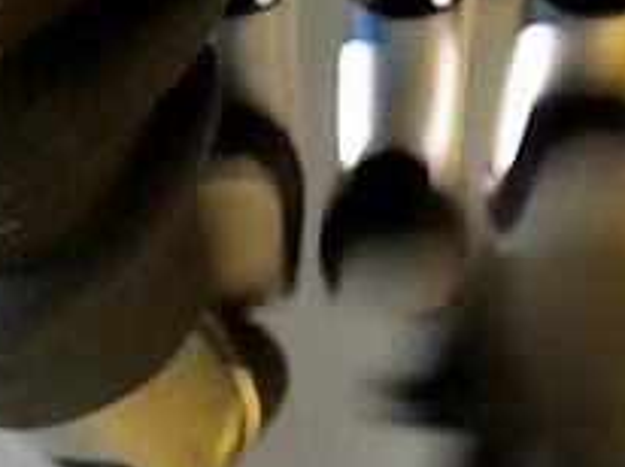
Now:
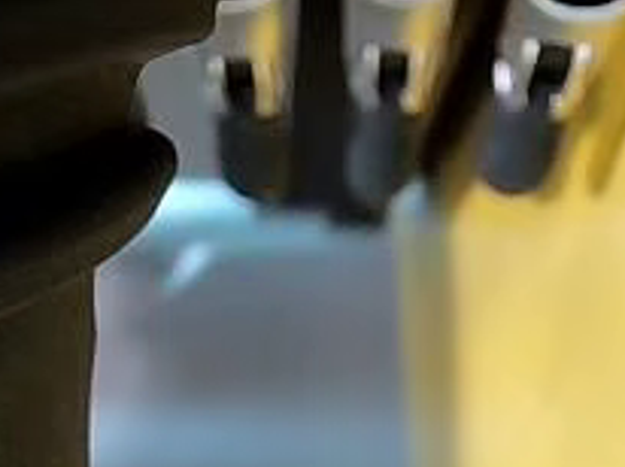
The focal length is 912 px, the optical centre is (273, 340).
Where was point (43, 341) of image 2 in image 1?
on the gripper
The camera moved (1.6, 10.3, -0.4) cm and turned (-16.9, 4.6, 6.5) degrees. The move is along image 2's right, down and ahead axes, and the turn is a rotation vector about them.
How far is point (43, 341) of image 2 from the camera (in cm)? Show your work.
In image 1: it moves with the camera, so can't triangulate
Depth by eye ~ 6.2 cm
